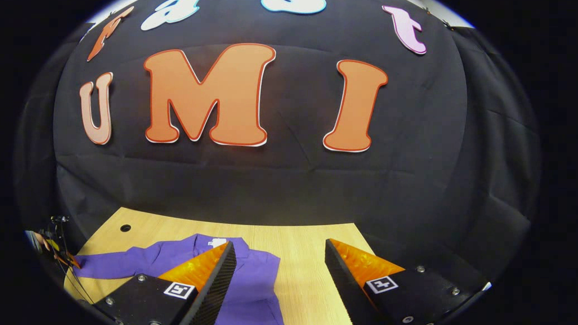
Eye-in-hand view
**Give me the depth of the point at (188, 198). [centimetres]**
53.9 cm

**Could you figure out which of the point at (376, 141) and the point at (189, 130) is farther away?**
the point at (376, 141)

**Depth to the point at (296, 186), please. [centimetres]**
56.1 cm

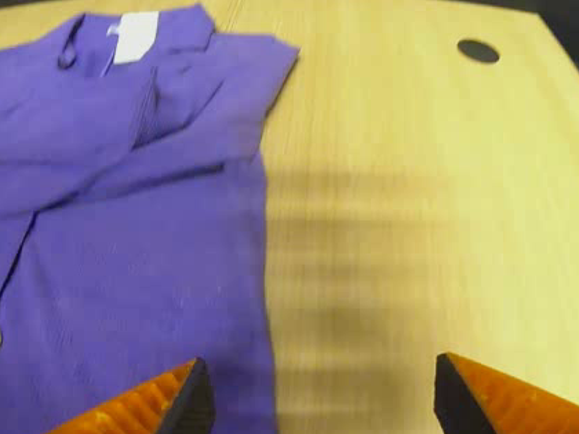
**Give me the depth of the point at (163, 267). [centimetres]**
28.4 cm

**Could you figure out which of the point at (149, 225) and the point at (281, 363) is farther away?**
the point at (149, 225)

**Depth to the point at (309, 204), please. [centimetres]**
32.8 cm

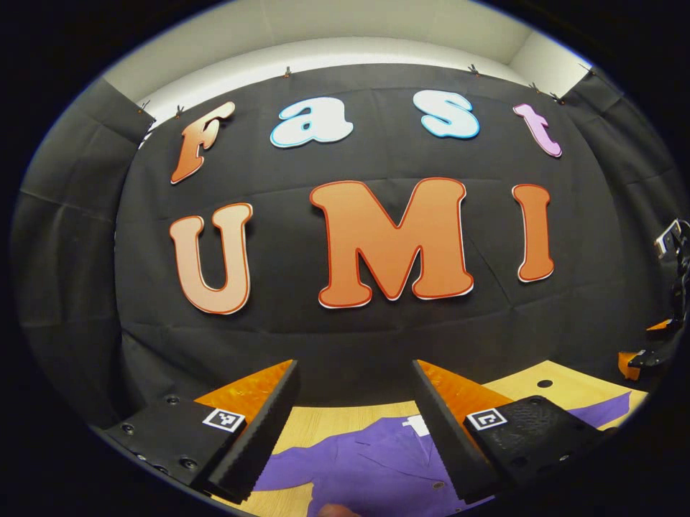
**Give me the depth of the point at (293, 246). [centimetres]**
54.0 cm

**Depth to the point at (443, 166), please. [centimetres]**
50.3 cm

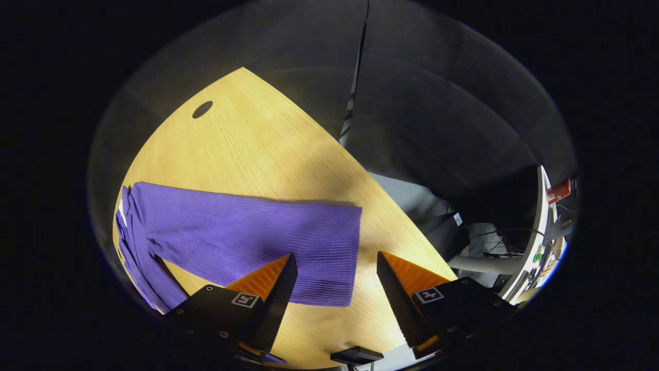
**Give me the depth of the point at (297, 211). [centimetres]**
16.2 cm

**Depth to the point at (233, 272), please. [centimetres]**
13.7 cm

